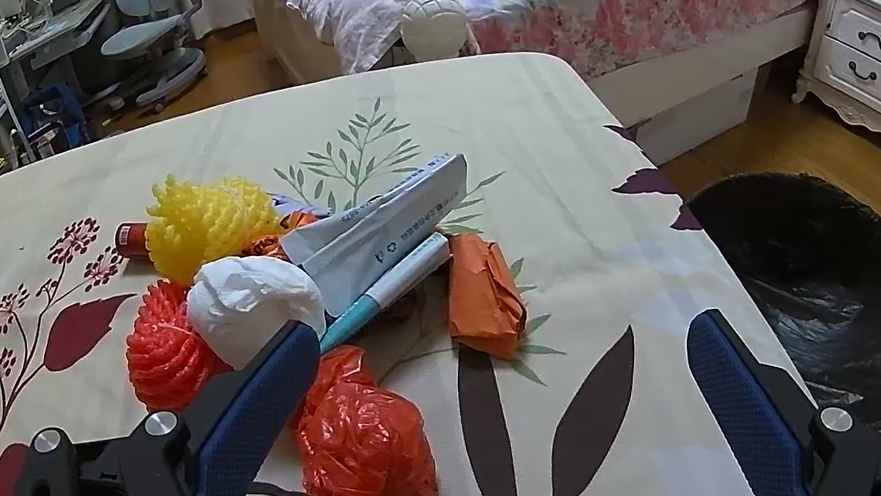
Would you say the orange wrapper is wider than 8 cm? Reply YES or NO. NO
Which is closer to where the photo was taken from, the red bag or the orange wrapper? the red bag
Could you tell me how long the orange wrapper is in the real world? 5.2 cm
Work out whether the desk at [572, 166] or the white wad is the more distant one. the desk
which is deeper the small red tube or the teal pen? the small red tube
